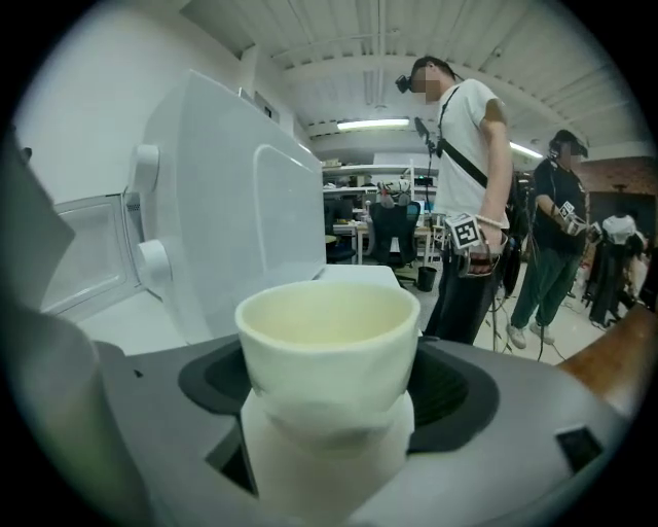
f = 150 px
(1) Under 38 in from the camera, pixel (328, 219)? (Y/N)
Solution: N
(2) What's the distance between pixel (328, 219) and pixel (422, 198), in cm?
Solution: around 186.7 cm
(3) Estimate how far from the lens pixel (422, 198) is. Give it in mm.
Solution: around 2578 mm
